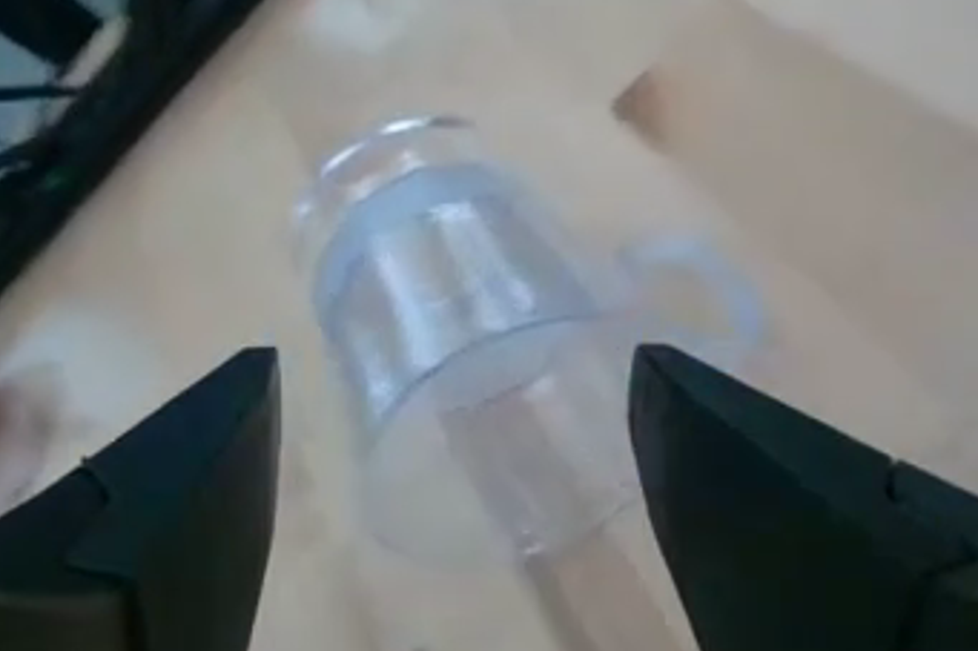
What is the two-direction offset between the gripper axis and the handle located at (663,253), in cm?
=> 6.4 right, then 3.1 down
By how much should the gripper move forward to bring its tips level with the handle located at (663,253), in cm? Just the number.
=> 12.6
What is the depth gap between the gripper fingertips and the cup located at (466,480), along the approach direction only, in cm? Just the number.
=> 11.0
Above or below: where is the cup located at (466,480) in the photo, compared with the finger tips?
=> below
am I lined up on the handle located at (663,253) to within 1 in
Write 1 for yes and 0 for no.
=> 0
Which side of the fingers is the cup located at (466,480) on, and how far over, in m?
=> 0.013 right
